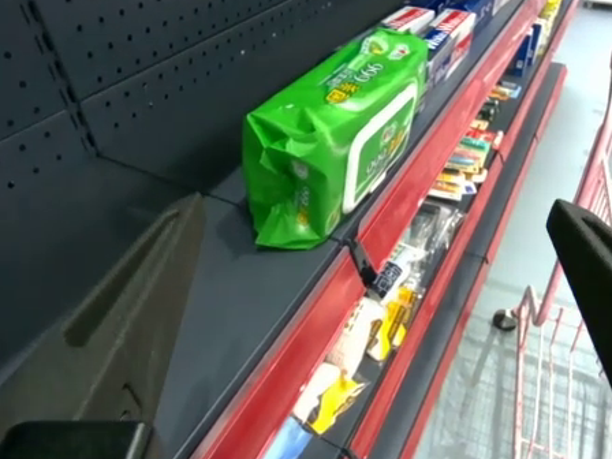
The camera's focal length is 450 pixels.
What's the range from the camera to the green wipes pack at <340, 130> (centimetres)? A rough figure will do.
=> ~30 cm
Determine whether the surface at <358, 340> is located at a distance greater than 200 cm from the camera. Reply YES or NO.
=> NO
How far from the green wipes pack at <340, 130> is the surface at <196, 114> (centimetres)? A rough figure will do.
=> ~28 cm
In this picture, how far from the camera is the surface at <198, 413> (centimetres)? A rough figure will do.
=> ~27 cm
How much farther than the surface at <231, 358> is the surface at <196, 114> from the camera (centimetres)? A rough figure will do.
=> ~24 cm
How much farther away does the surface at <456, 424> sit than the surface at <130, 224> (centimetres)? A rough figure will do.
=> ~73 cm
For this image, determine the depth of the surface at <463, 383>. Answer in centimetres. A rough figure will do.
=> ~121 cm
